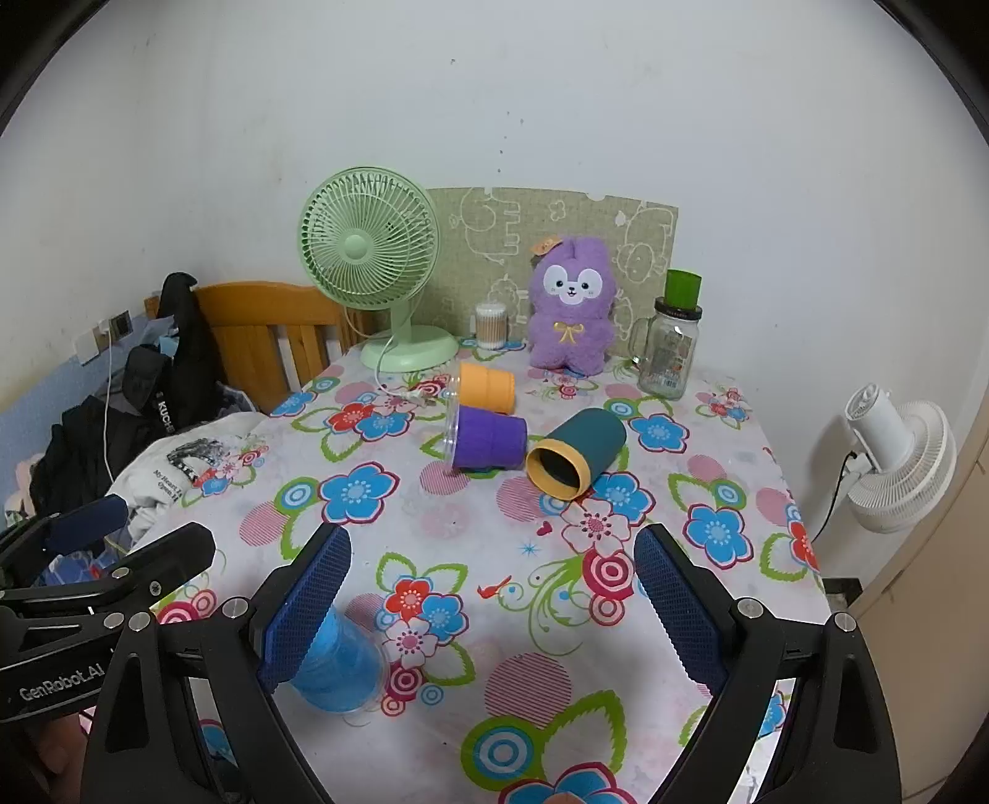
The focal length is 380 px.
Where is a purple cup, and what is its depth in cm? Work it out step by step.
Location: (482, 439)
Endpoints: (446, 436), (527, 441)
Size in pixels = sqrt((527 - 446)^2 + (441 - 436)^2) = 81 px
Actual size: about 8.0 cm
Depth = focal length * actual size / size in pixels = 380 * 8.0 / 81 = 37.5 cm
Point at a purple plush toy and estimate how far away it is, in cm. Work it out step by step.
Location: (572, 289)
Endpoints: (533, 304), (610, 307)
Size in pixels = sqrt((610 - 533)^2 + (307 - 304)^2) = 77 px
Actual size: about 12.1 cm
Depth = focal length * actual size / size in pixels = 380 * 12.1 / 77 = 59.7 cm
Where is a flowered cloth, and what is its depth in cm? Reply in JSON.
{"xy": [533, 676], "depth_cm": 22.0}
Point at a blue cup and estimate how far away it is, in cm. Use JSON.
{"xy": [341, 671], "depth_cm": 17.2}
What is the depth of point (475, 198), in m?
0.576
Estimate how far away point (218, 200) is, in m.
0.657
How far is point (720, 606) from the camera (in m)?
0.067
